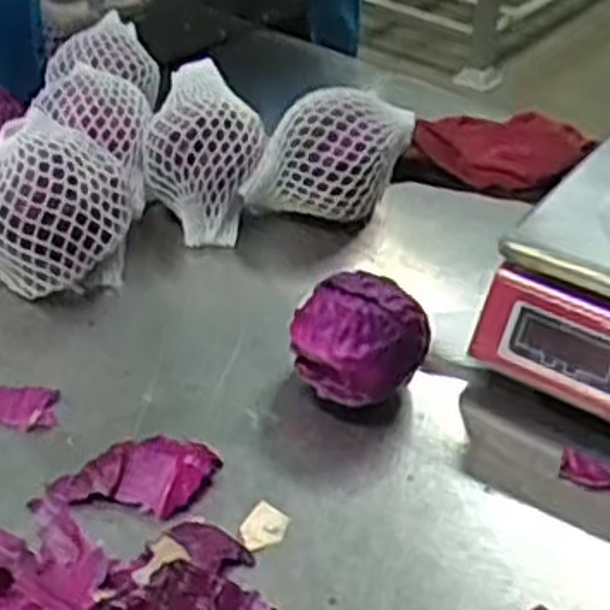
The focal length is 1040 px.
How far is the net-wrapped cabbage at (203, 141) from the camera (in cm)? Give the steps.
Endpoints: (232, 90), (185, 245)
True size ≈ 14.7 cm
Apparent size = sqrt((232 - 185)^2 + (245 - 90)^2) = 162 px
Distance = focal length * true size / apparent size = 1040 * 14.7 / 162 = 94.4 cm
